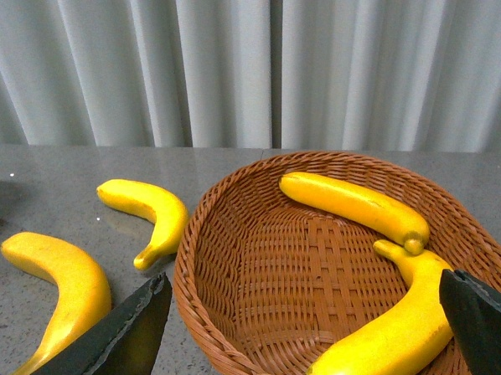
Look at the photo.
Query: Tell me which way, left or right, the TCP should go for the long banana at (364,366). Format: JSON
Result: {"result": "right"}
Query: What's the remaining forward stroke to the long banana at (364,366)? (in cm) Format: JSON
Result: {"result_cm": 5}
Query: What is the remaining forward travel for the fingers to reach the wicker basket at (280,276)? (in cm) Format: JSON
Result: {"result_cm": 17}
